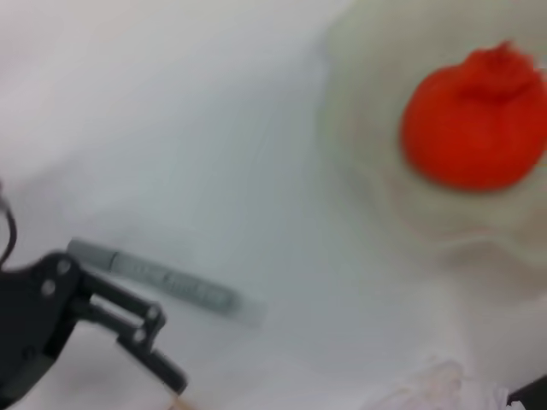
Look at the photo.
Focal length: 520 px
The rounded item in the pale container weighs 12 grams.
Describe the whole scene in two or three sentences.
A blurry close-up shows a white surface with a grey marker-like pen lying on it, next to a black gripper at the lower left. At the upper right, a bright red rounded object sits in a pale bowl-like container. Something whitish and crumpled-looking is partly visible along the bottom edge.

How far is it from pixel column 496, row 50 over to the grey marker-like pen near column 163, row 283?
22.7 cm

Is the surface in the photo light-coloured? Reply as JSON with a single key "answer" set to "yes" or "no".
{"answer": "yes"}

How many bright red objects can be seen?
Just one

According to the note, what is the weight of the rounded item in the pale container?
It weighs 12 grams.

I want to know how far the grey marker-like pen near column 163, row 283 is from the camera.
31.2 cm

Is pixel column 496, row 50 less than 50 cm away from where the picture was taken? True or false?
true

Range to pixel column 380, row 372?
27.9 cm

